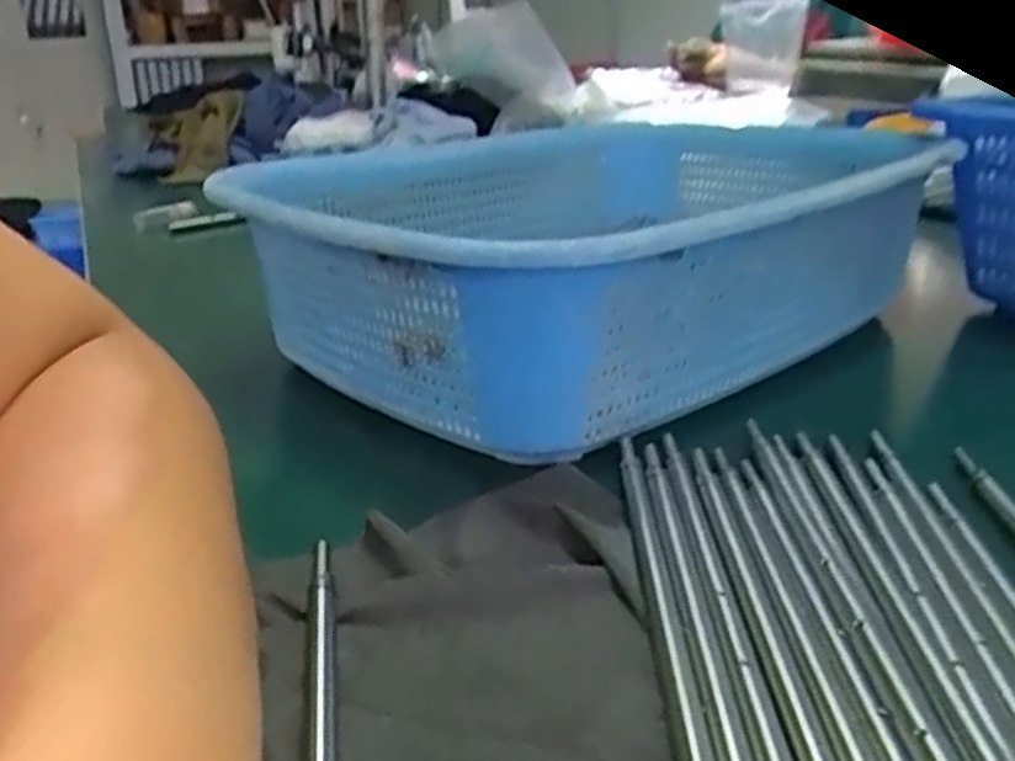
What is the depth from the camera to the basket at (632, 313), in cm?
41.7
